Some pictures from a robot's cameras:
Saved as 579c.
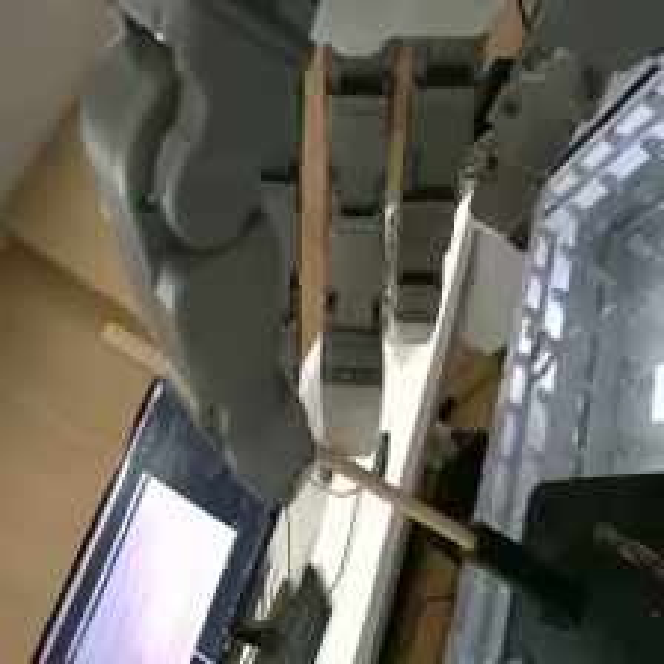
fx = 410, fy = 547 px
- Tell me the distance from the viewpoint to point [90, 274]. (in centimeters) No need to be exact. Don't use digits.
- two hundred thirty-two centimetres
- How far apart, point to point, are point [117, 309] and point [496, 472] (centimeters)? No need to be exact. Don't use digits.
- two hundred sixty-three centimetres
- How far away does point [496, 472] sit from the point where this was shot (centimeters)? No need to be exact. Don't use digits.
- twenty-three centimetres
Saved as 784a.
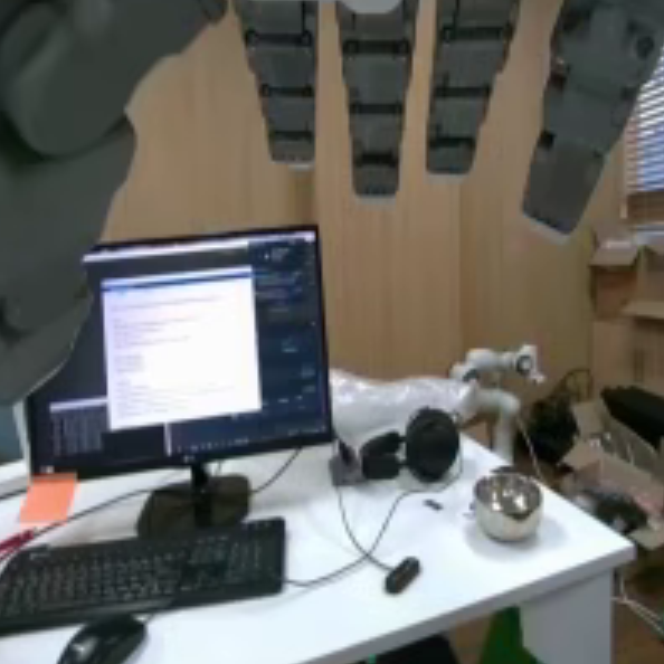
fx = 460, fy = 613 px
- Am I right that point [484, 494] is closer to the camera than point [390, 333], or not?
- yes
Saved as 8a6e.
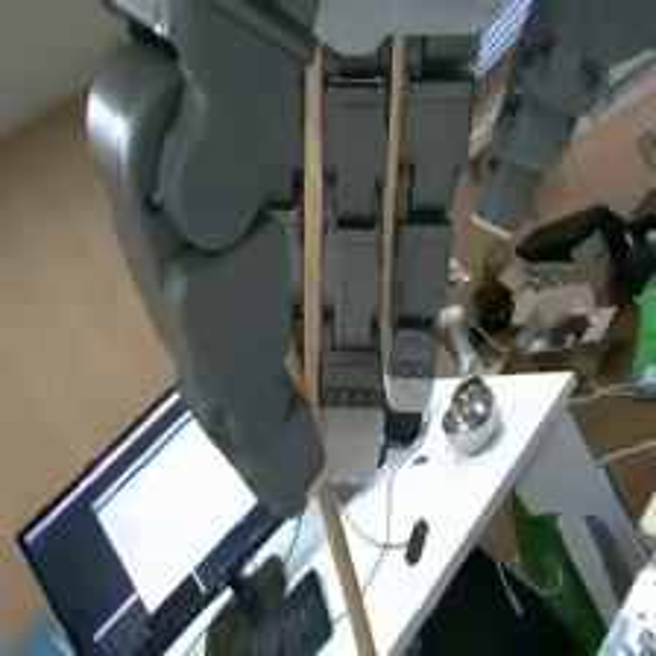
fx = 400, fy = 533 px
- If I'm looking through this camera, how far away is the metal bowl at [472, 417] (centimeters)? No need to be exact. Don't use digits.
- seventy-six centimetres
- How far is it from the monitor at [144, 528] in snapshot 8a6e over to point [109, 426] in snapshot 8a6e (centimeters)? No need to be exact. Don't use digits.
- one hundred seventy-five centimetres
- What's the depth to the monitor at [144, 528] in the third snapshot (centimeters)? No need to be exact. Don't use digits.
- eighty-three centimetres
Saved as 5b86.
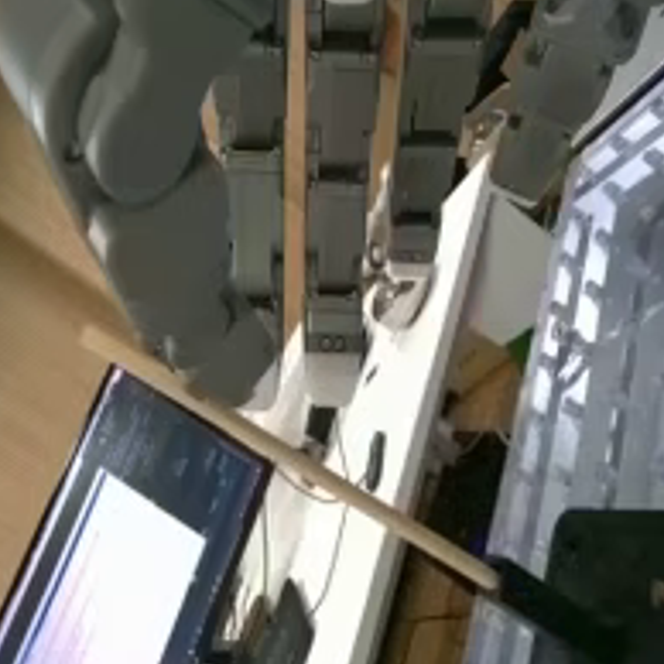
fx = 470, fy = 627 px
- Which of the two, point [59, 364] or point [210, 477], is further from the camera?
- point [59, 364]
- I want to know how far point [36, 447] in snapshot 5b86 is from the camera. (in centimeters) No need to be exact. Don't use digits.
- two hundred twenty-five centimetres
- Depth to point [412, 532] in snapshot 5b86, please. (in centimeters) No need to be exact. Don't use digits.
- fourteen centimetres
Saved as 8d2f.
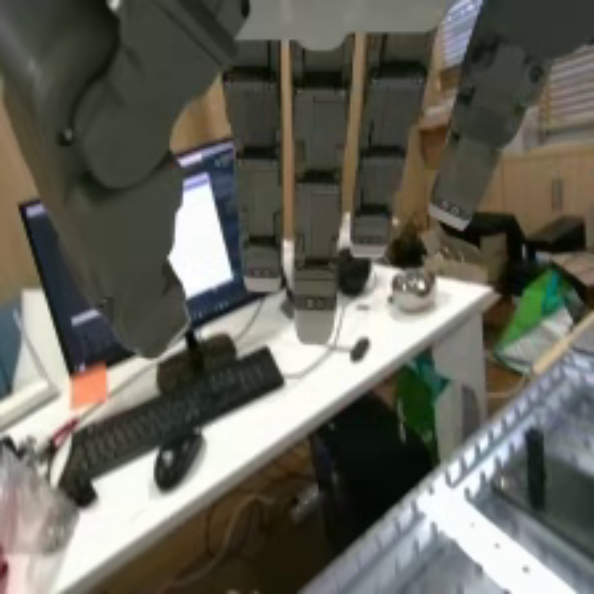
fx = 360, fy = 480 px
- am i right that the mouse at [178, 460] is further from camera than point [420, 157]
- no
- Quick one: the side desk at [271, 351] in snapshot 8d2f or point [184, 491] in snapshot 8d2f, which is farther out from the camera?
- the side desk at [271, 351] in snapshot 8d2f
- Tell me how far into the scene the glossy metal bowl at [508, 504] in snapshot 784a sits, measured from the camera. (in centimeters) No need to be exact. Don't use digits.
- seventy-four centimetres
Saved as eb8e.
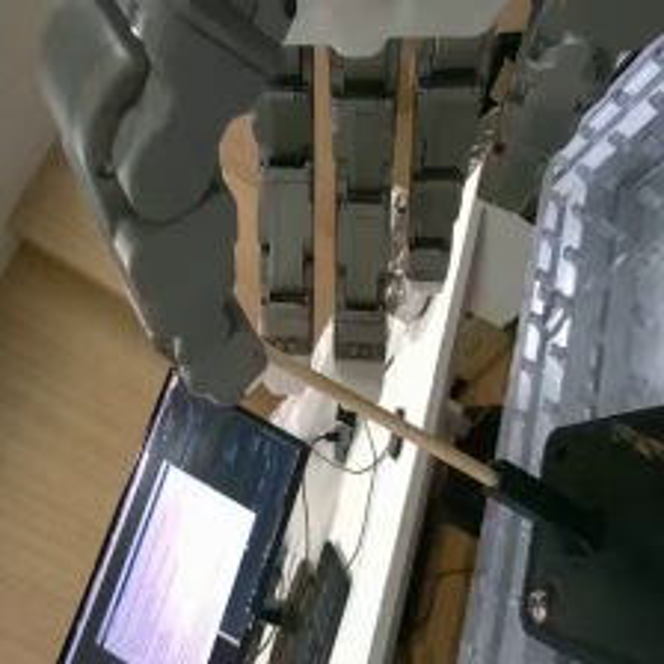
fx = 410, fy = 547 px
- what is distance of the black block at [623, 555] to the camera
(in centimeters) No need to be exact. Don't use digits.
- fourteen centimetres
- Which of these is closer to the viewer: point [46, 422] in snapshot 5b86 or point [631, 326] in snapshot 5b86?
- point [631, 326] in snapshot 5b86
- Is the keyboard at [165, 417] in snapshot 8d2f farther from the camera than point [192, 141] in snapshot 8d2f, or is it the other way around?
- point [192, 141] in snapshot 8d2f
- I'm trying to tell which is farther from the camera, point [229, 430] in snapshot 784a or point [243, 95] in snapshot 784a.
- point [243, 95] in snapshot 784a
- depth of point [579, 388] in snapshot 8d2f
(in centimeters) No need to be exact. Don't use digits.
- forty-six centimetres
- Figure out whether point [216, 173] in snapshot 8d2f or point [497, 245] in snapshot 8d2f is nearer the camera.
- point [216, 173] in snapshot 8d2f
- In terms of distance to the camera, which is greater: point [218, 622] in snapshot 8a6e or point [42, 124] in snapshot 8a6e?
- point [42, 124] in snapshot 8a6e
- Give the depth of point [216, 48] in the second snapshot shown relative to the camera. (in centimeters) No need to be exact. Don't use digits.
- two hundred forty-two centimetres
